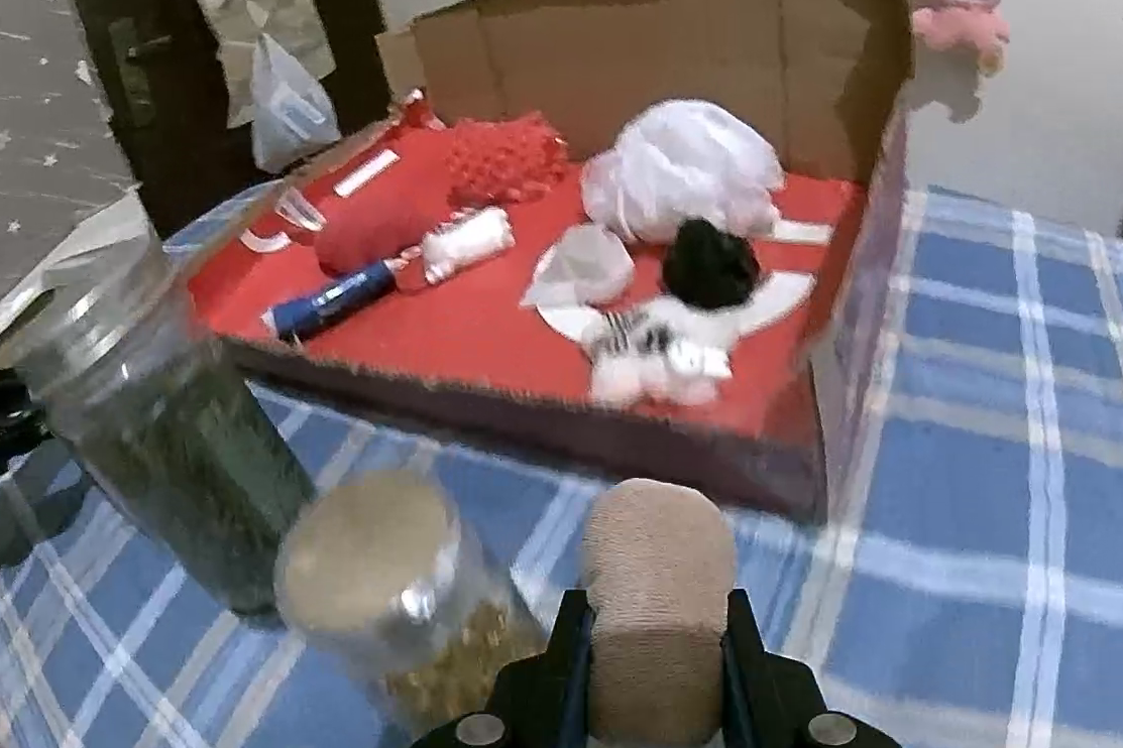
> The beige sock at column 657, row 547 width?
0.022 m
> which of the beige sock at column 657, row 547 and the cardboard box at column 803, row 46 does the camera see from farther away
the cardboard box
